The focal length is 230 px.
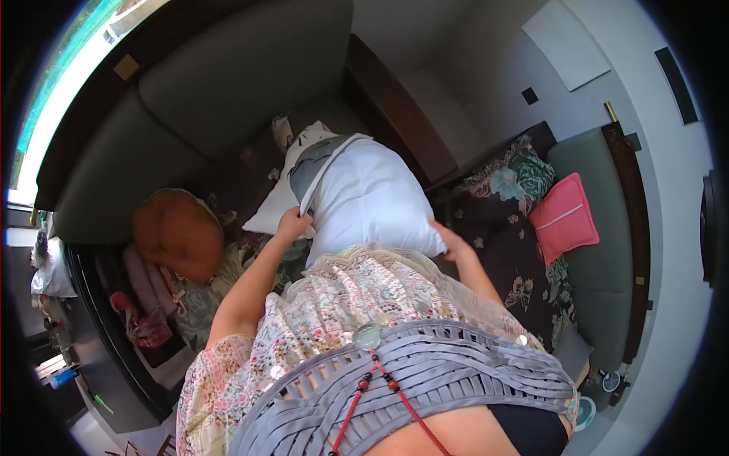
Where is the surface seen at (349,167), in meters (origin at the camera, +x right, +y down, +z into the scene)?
(-0.034, -0.153, 0.574)

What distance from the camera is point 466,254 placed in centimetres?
46.7

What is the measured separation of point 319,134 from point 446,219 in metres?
0.66

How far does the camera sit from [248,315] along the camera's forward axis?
12.47 inches

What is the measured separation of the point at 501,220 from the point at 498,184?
20.4 centimetres

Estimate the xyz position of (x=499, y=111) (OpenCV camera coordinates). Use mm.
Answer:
(798, -688, 1074)

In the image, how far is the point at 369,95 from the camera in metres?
0.76

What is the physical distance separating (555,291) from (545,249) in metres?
0.34

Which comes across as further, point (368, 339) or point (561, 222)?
point (561, 222)

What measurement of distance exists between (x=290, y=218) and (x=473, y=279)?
410mm

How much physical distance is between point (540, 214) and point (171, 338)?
1807mm

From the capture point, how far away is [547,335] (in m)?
1.04

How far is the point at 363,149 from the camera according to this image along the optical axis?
611mm

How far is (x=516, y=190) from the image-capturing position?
0.79 metres

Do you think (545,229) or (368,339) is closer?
(368,339)

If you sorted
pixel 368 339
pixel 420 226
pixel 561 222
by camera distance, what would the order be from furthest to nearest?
1. pixel 561 222
2. pixel 420 226
3. pixel 368 339

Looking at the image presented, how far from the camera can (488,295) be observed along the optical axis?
15.75 inches

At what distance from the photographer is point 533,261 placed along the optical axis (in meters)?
0.99

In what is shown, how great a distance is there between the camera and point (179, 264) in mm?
673

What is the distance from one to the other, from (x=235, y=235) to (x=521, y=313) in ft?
4.61

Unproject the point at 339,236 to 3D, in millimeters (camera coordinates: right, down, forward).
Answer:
(-51, 17, 503)

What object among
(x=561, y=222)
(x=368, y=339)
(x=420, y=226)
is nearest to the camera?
(x=368, y=339)

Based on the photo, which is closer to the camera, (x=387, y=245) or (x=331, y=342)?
(x=331, y=342)
